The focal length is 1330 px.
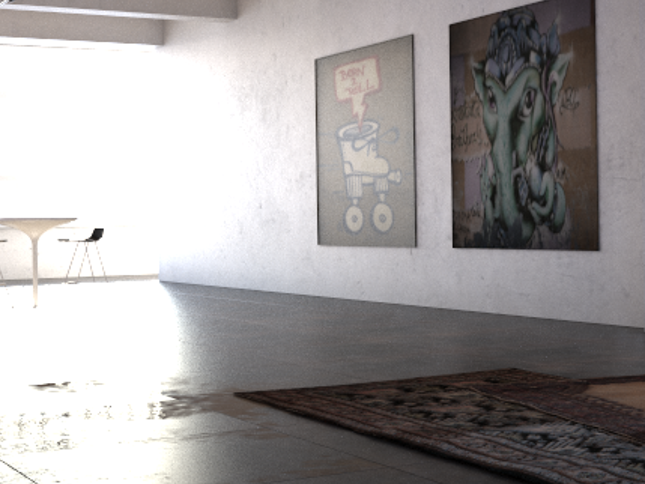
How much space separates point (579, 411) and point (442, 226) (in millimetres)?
7089

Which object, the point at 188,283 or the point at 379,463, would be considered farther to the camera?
the point at 188,283

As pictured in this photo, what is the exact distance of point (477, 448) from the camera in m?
4.82

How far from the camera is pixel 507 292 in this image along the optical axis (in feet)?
38.5

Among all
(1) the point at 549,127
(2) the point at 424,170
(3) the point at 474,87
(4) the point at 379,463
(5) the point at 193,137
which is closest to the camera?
(4) the point at 379,463

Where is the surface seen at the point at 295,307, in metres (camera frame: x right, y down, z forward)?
(-0.26, 0.65, 13.40)

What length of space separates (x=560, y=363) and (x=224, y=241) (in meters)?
10.4

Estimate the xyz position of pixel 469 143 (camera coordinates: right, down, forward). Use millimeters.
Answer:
(1361, -911, 12227)

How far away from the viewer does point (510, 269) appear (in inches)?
459

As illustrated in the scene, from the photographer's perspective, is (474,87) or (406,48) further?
(406,48)

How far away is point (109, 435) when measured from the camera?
5.63 meters

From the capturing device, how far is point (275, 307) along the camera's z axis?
1348 centimetres

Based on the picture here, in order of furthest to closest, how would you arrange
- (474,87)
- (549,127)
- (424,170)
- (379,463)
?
1. (424,170)
2. (474,87)
3. (549,127)
4. (379,463)

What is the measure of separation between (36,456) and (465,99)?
778 cm

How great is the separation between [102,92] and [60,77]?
726 millimetres

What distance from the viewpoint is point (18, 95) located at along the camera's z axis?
22037mm

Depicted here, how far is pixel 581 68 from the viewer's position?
10.6m

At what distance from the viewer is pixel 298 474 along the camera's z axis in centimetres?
463

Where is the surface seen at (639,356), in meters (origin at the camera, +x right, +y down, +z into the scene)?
(1.93, 0.70, 7.98)

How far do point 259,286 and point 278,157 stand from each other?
5.63 ft

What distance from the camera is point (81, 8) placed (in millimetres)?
16448

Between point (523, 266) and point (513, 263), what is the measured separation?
0.16m

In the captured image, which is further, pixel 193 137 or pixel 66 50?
pixel 66 50
